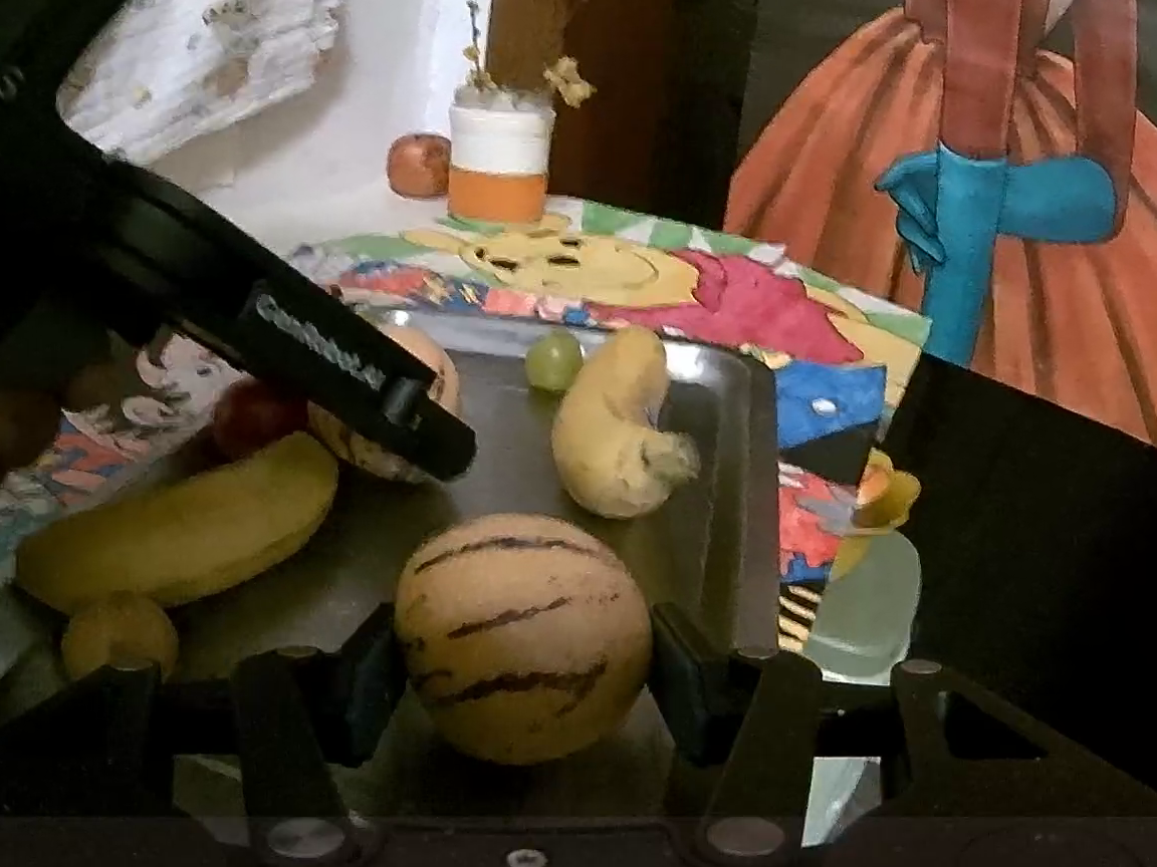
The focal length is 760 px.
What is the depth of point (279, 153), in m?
0.573
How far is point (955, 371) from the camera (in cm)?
69.6
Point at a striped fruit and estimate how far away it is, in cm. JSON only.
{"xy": [520, 625], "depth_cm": 11.6}
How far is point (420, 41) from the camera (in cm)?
64.5
